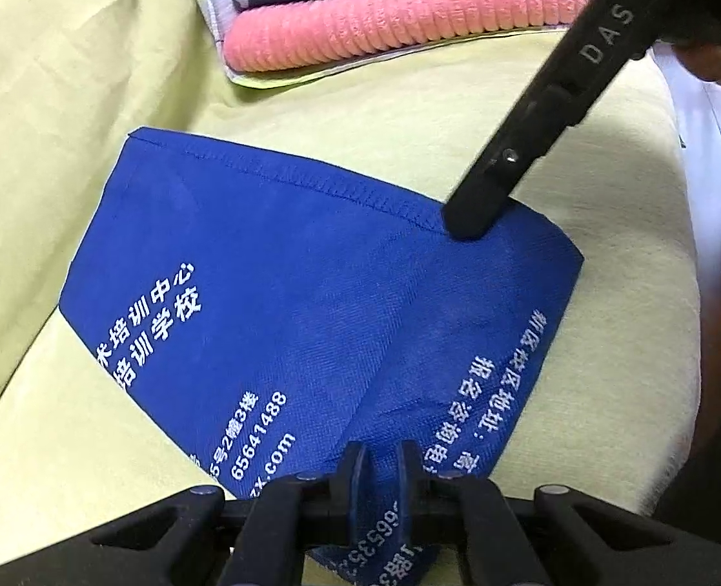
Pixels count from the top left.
viewer distance to the point at (336, 222): 0.23 m
the point at (454, 114) camera depth: 0.36 m
distance from camera to the point at (505, 552): 0.07 m
camera depth of the point at (639, 400): 0.16 m
the point at (607, 308) depth estimate: 0.19 m
range to the point at (528, 118): 0.15 m
camera depth of the point at (398, 411): 0.17 m
